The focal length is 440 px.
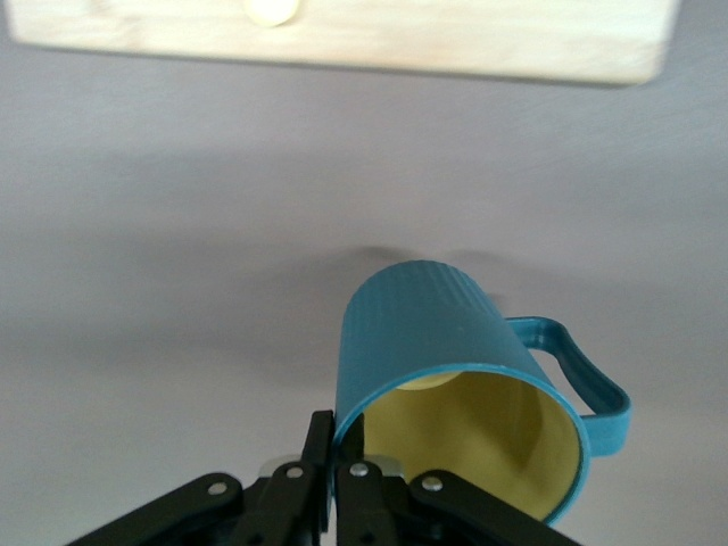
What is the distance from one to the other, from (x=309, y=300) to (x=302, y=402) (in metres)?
0.073

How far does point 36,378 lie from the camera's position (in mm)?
317

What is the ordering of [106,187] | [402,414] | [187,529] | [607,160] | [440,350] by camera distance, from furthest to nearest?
[106,187] > [607,160] > [402,414] > [440,350] > [187,529]

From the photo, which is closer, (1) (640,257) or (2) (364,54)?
(2) (364,54)

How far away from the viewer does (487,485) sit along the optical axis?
0.568 feet

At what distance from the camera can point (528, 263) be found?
25.6 centimetres

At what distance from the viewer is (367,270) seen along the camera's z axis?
0.266 m

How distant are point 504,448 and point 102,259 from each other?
26.1 centimetres

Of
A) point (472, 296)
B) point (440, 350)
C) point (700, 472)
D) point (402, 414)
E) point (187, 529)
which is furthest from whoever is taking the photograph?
point (700, 472)

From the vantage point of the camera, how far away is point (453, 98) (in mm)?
233

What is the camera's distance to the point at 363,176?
25.0cm

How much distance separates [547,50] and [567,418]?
170 millimetres

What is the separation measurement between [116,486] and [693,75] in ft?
1.513

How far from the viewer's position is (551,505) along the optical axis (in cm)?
15.0

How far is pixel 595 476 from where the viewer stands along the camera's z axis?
0.966 feet

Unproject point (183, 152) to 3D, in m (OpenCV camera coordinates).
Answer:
(-0.107, -0.071, 0.256)

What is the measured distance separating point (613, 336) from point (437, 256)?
118 mm

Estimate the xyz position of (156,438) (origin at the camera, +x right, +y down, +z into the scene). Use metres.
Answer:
(-0.154, 0.120, 0.320)

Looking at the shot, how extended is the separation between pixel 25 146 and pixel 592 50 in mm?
320

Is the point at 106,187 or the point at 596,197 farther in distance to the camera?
the point at 106,187

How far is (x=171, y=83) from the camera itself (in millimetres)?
243

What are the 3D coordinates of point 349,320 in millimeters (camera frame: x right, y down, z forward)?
(-7, 19, 189)
